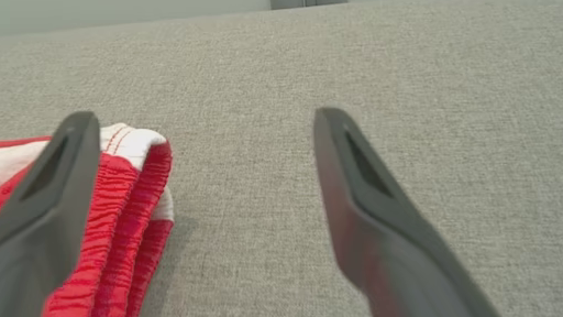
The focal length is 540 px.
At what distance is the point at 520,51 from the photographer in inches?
12.74

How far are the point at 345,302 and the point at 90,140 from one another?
5.73 inches

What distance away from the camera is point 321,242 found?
9.32 inches

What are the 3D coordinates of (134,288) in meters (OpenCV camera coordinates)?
(-0.058, 0.052, 0.217)

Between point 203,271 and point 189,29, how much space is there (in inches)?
8.81

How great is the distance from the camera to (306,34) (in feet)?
1.217

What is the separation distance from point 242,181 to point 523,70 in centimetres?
16.4

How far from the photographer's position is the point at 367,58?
0.332 meters

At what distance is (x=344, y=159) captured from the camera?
9.7cm

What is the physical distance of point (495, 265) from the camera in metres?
0.223

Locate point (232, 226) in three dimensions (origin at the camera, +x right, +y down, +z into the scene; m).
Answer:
(-0.022, 0.030, 0.246)

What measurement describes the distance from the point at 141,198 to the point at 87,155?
12.3 cm

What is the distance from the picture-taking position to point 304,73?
12.92 inches

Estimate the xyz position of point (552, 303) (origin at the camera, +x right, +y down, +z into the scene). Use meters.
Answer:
(0.092, 0.049, 0.212)

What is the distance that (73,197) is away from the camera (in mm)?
86

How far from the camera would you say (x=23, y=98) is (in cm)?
35.9

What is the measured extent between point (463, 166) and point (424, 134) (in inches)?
0.99
